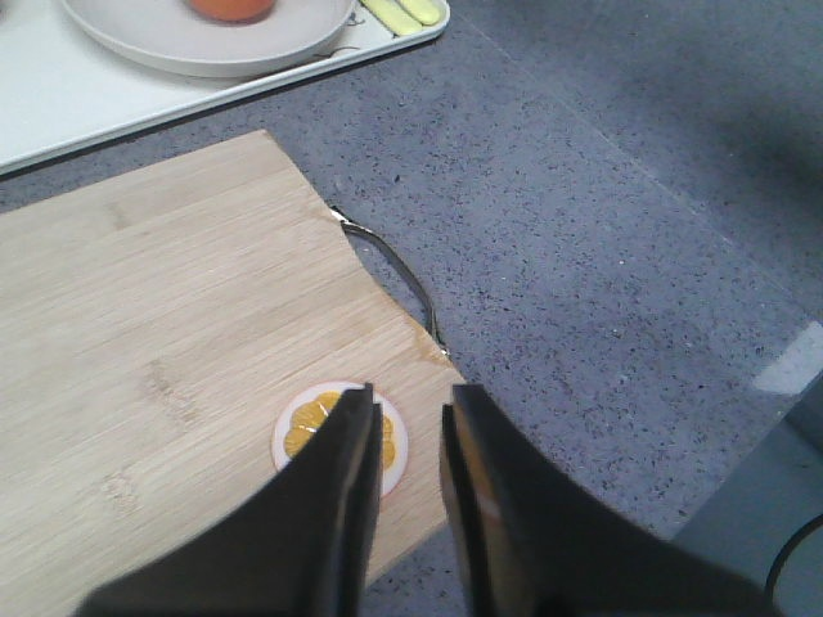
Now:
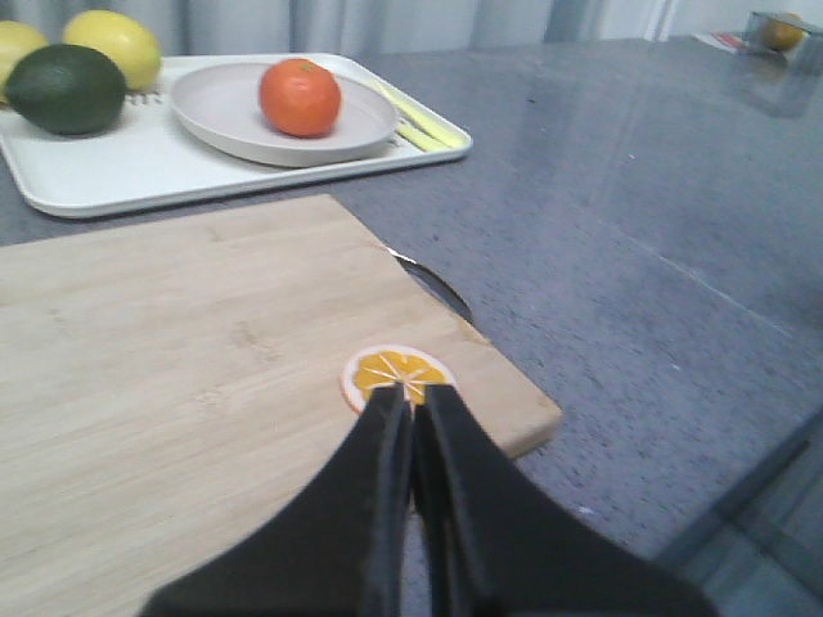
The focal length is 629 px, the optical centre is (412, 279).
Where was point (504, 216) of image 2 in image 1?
[481, 134]
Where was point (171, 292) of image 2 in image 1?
[69, 319]
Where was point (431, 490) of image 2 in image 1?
on the gripper
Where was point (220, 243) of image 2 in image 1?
[127, 230]
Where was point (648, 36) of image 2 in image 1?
out of view
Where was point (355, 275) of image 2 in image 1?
[293, 268]
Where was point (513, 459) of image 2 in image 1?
hidden
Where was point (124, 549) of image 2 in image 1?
out of view
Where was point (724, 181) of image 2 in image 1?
[751, 49]
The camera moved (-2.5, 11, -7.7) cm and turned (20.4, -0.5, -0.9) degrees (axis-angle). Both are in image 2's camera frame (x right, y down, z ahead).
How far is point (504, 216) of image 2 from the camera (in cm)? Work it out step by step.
Same point in image 1: (481, 134)
Lens distortion: small
Corrected for the turn = (481, 134) rotated by (-20.4, 0.5, 0.9) degrees = (486, 362)
Parallax in y = 362 - 216 = 146 px
Pixels from centre = 362 - 279 = 83 px
Depth = (focal length · move down - pixels from centre · move ahead) / parallax = (629 · 11 - 83 · (-7.7)) / 146 = (6919 - (-639.1)) / 146 = 7558.1 / 146 = 51.8 cm
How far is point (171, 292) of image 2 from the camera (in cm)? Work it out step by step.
Same point in image 1: (69, 319)
Lens distortion: small
Corrected for the turn = (69, 319) rotated by (-20.4, 0.5, 0.9) degrees = (43, 553)
Parallax in y = 553 - 292 = 261 px
Pixels from centre = 553 - 279 = 274 px
Depth = (focal length · move down - pixels from centre · move ahead) / parallax = (629 · 11 - 274 · (-7.7)) / 261 = (6919 - (-2109.8)) / 261 = 9028.8 / 261 = 34.6 cm
